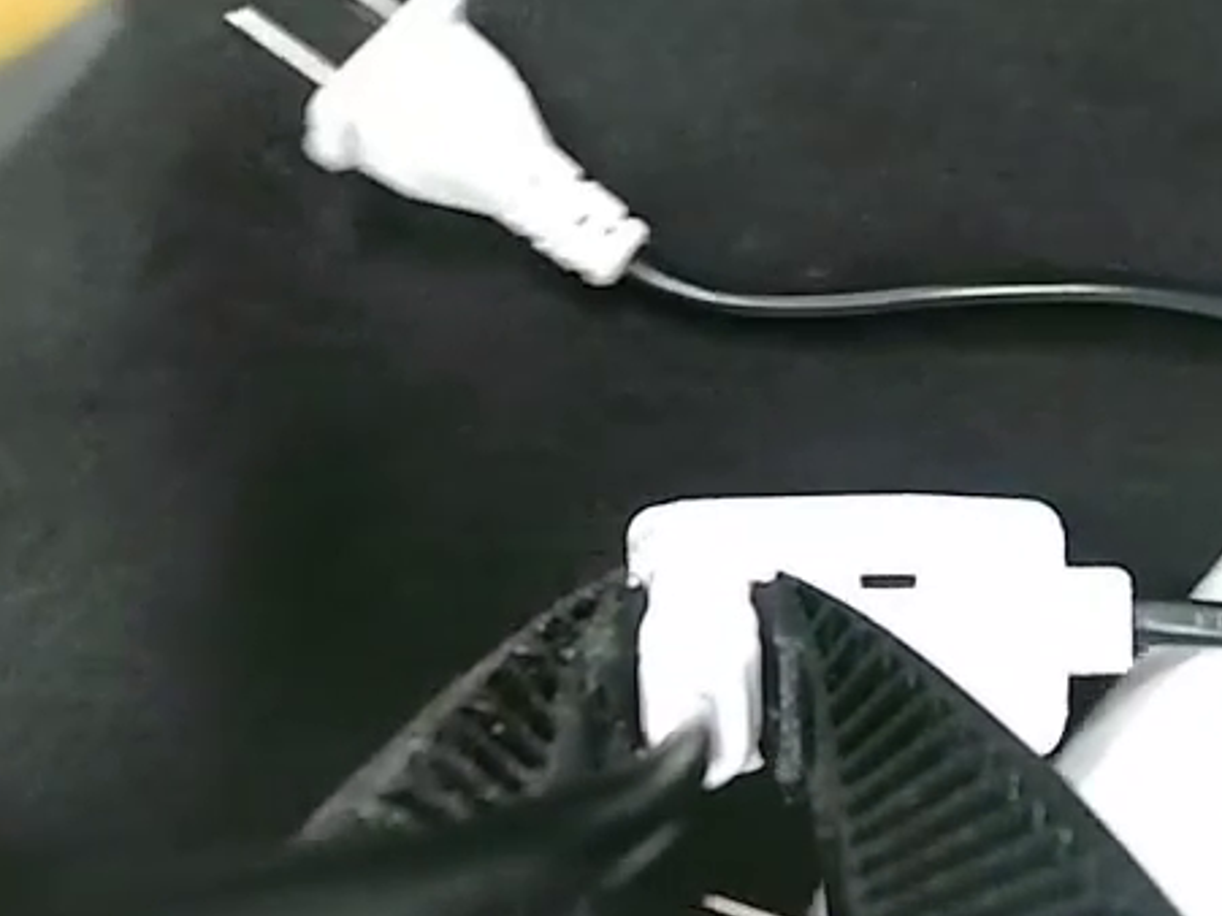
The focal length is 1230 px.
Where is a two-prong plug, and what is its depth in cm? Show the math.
Pixel: (426, 107)
Edges: (378, 178), (514, 70)
Size in the image = √((514 − 378)² + (178 − 70)²) = 174 px
Actual size ≈ 2.1 cm
Depth = focal length × actual size / size in the image = 1230 × 2.1 / 174 = 14.8 cm
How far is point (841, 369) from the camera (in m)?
0.16
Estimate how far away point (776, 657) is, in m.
0.12
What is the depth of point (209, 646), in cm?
16.3
